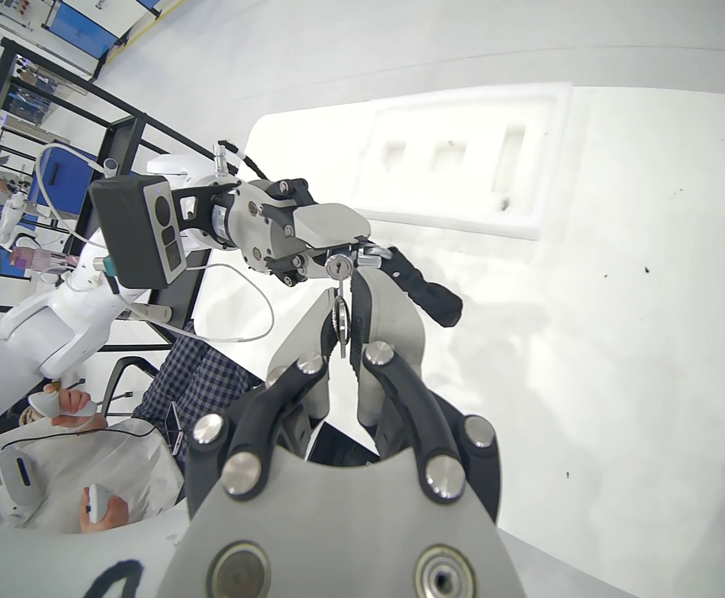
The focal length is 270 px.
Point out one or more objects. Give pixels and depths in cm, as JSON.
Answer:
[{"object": "keyhole", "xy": [338, 267], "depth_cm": 18.3}]

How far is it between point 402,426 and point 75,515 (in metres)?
0.884

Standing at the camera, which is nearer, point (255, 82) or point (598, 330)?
point (598, 330)

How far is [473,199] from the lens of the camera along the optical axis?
37.5 cm

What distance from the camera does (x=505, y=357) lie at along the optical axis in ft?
1.169

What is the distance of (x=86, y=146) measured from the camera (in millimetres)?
2800

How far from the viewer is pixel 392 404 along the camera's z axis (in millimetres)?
77

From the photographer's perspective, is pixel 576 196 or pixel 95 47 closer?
pixel 576 196

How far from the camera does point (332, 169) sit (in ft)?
1.785

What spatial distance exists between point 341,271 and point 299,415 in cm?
11.4

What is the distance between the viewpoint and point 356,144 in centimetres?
52.2

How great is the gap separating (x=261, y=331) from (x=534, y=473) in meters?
0.513

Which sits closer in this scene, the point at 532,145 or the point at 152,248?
the point at 152,248

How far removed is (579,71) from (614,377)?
3.755 feet

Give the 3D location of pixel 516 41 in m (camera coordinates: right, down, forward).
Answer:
(0.643, -0.980, 0.976)

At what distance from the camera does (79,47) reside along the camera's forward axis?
3.271 meters

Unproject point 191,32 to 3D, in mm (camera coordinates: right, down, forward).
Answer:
(-1675, -2654, 2562)

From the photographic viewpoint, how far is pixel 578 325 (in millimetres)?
321
